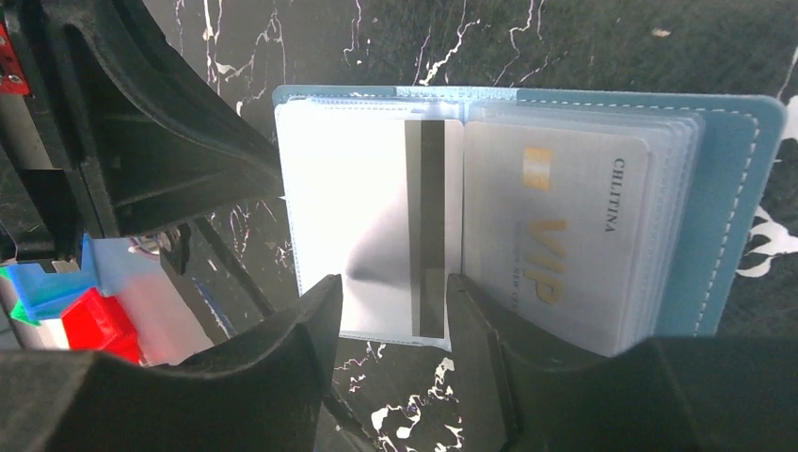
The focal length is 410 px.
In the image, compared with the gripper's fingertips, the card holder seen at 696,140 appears higher.
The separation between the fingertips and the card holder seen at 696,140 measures 3.9in.
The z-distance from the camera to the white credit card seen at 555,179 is 4.3in.
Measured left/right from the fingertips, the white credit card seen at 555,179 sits 1.7in right.
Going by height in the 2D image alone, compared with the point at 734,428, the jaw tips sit higher.
